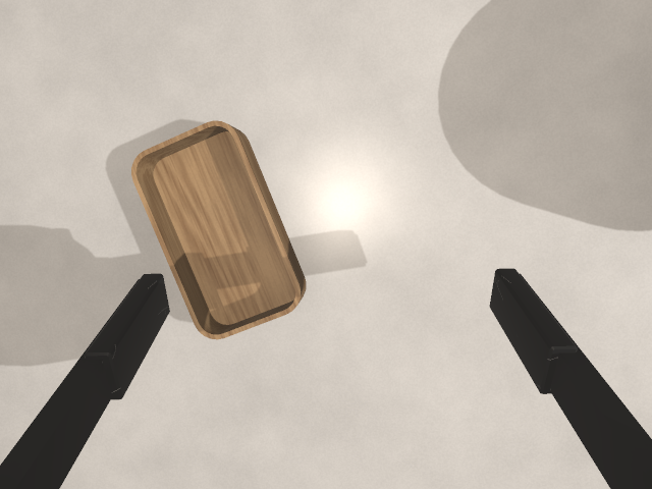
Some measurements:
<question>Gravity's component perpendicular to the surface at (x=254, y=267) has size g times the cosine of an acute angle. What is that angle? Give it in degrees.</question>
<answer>0 deg</answer>
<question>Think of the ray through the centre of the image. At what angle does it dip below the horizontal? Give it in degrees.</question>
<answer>82 deg</answer>
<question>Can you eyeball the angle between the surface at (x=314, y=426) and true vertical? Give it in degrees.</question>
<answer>90 deg</answer>
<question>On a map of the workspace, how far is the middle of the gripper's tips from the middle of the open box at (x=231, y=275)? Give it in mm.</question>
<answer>47 mm</answer>
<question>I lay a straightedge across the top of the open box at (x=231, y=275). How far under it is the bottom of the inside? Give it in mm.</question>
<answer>14 mm</answer>
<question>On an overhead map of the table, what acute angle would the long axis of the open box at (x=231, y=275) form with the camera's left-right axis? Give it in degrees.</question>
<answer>68 deg</answer>
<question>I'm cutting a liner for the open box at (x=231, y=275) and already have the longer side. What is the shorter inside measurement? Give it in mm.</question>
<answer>39 mm</answer>
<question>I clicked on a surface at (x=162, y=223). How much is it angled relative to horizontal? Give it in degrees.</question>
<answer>89 deg</answer>
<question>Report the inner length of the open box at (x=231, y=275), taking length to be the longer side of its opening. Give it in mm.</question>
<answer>72 mm</answer>
